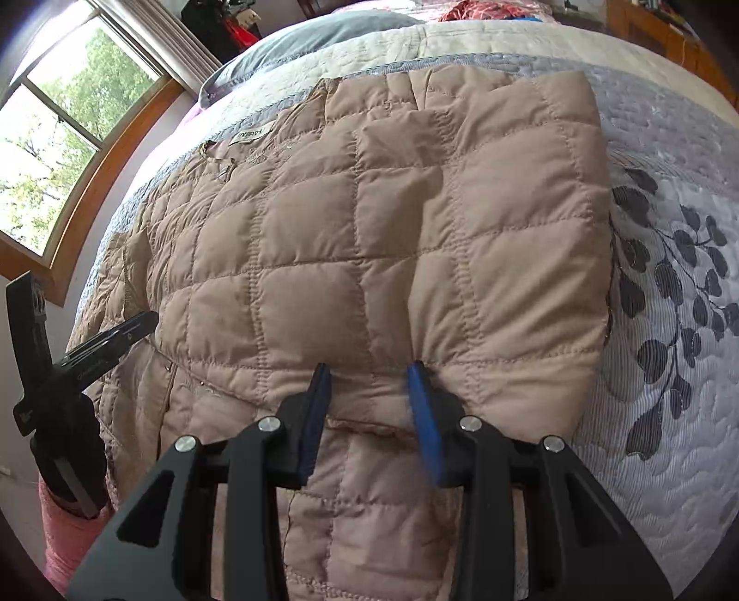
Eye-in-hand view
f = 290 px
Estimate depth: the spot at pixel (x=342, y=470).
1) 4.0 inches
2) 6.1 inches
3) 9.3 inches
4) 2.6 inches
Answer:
1
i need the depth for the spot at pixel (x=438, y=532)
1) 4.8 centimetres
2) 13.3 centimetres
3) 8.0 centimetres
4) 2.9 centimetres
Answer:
3
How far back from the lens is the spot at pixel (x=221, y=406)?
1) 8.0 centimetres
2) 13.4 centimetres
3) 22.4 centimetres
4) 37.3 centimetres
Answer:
2
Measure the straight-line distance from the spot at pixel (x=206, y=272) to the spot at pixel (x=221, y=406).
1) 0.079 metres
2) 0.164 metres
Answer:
1
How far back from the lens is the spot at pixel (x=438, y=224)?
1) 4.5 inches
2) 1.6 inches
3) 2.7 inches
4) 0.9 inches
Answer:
1
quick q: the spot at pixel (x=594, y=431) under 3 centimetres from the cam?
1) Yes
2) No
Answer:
2
